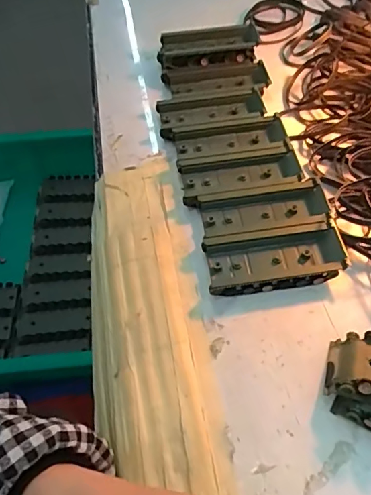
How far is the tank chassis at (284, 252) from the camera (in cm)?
33.6
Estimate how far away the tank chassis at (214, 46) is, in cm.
47.8
